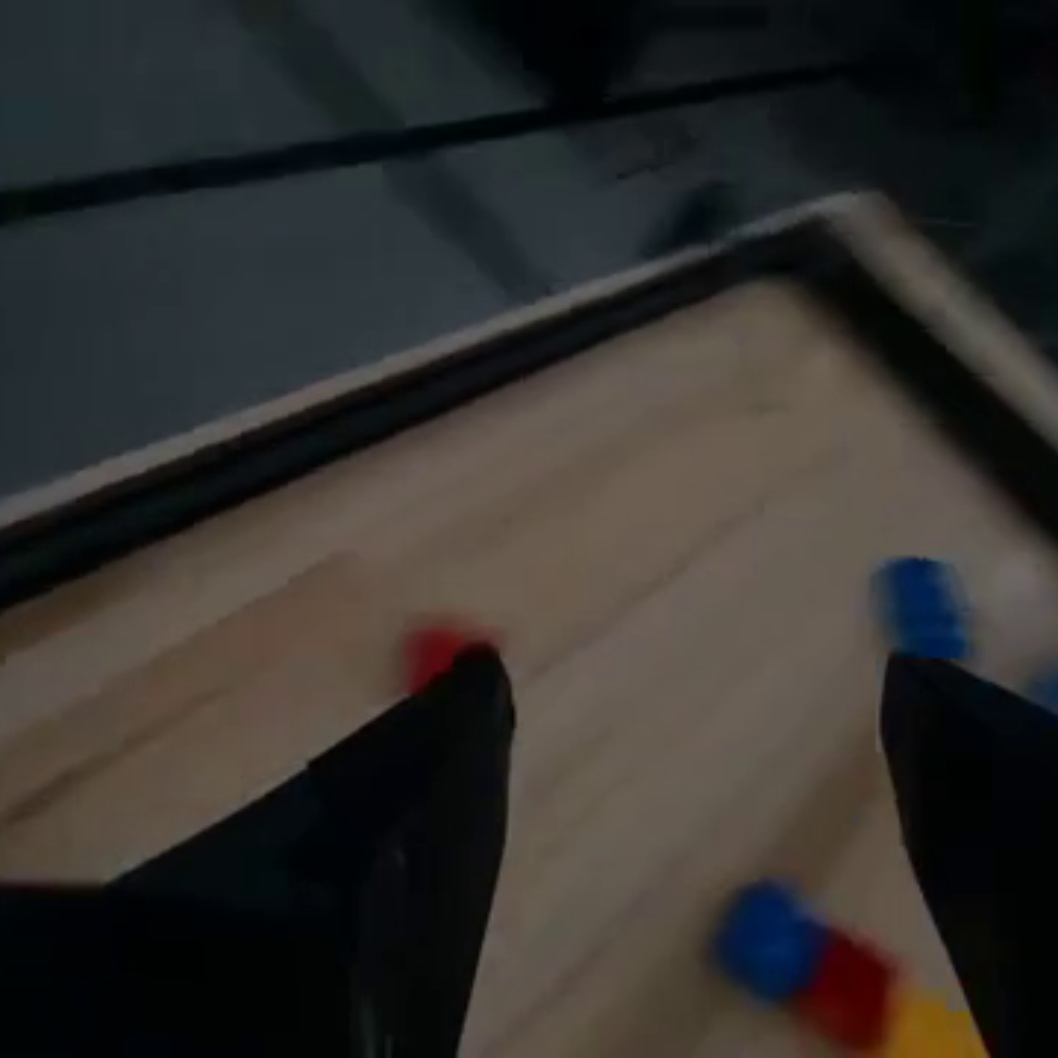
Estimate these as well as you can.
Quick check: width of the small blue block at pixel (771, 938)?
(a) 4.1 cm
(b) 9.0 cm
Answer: (a) 4.1 cm
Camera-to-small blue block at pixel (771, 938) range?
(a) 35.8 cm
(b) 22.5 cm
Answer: (a) 35.8 cm
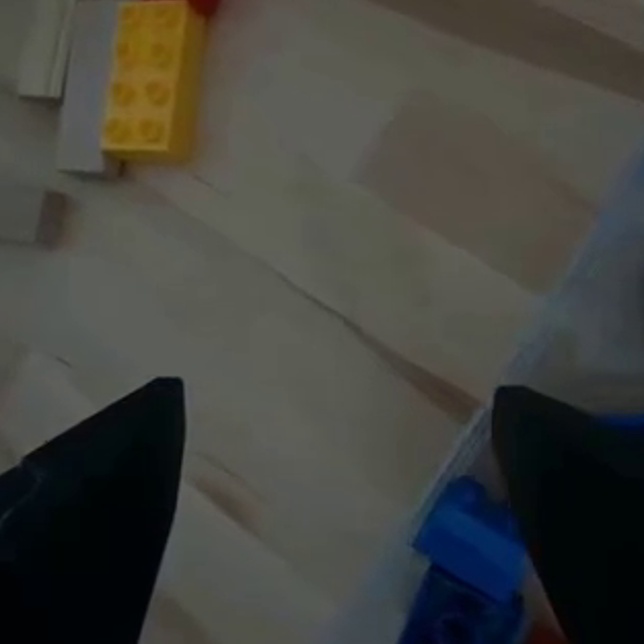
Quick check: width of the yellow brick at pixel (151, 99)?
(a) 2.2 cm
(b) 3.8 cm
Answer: (b) 3.8 cm
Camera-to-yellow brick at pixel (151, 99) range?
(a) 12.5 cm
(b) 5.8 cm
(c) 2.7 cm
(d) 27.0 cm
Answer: (d) 27.0 cm
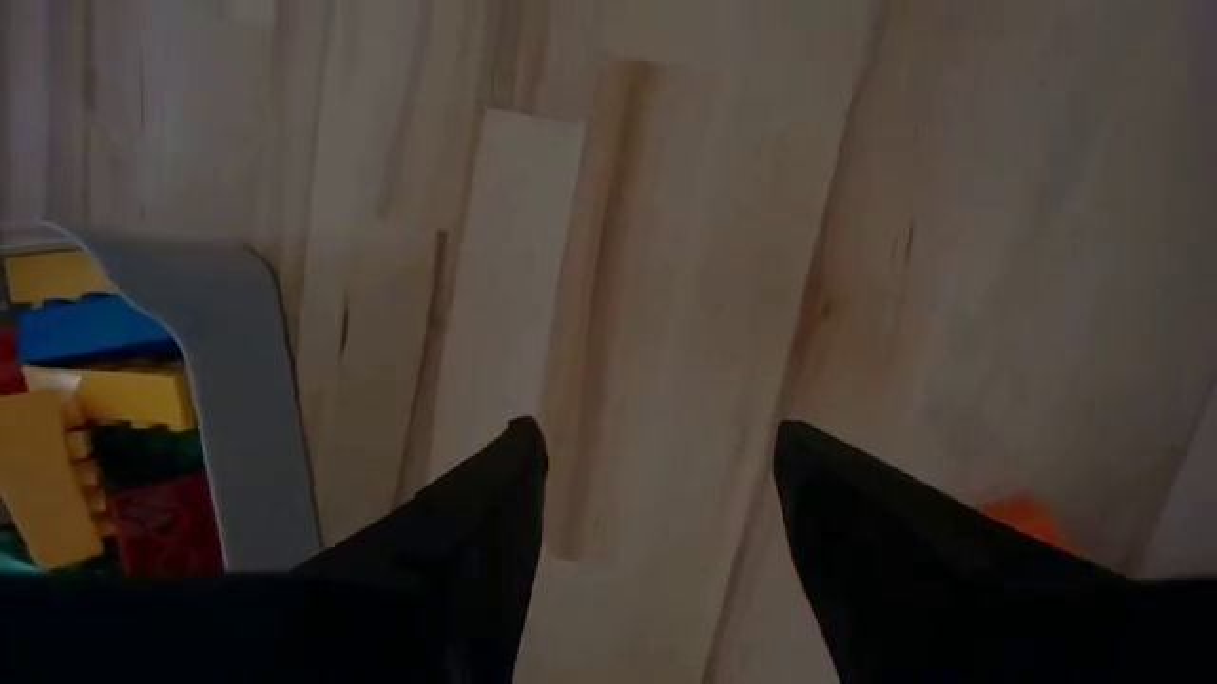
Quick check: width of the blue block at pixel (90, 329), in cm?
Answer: 2.3 cm
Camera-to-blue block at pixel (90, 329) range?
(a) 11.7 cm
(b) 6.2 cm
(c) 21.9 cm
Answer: (c) 21.9 cm
